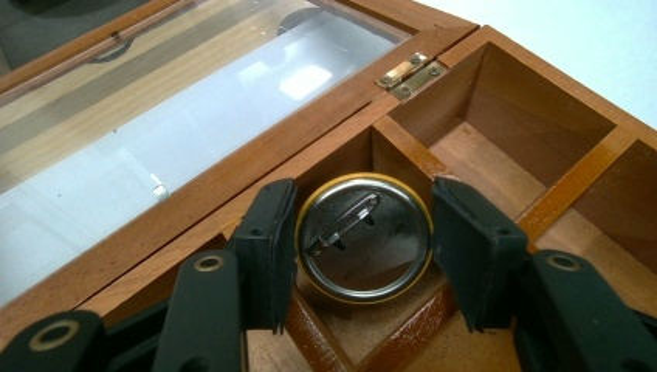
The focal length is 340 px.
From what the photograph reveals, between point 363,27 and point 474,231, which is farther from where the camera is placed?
point 363,27

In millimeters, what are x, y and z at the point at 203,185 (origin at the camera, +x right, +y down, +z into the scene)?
(-44, 0, 119)

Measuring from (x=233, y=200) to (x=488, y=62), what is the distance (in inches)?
4.72

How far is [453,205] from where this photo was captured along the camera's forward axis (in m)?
0.084

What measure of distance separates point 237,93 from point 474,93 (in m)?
0.128

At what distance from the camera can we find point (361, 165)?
0.441 ft

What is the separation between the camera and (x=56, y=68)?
208 millimetres

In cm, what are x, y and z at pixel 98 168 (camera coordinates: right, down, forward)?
(-12.4, -1.0, 17.9)

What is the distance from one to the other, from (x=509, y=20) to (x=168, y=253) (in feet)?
0.784

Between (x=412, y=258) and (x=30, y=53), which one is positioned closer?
(x=412, y=258)

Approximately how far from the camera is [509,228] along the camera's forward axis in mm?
71

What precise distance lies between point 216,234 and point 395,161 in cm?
6.7

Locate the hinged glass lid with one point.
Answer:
(154, 132)

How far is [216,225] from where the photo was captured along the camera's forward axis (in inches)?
4.23

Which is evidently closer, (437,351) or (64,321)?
(64,321)

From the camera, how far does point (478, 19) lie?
220mm

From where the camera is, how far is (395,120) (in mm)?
130

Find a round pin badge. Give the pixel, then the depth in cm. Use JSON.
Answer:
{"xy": [361, 236], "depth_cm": 9.8}

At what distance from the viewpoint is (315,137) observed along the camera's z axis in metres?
0.122
